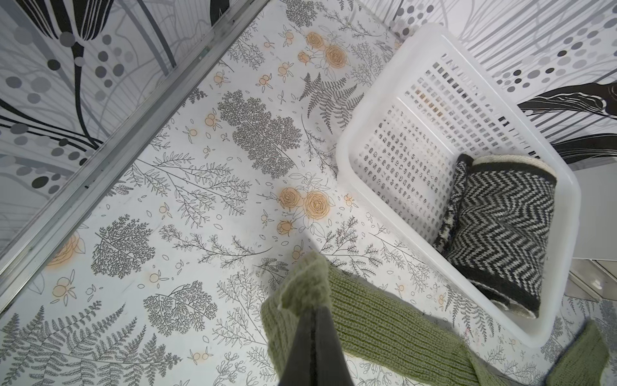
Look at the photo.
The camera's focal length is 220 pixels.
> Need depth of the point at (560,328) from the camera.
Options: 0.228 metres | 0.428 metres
0.428 metres
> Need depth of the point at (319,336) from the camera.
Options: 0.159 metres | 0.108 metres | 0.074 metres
0.074 metres
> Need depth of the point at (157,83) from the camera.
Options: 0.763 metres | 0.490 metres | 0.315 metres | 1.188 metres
0.315 metres
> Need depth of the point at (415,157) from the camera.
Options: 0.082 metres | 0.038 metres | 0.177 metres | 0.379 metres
0.379 metres
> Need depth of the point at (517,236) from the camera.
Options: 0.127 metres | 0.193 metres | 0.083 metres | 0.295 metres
0.295 metres
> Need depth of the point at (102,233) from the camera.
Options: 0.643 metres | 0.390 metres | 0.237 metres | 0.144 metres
0.237 metres
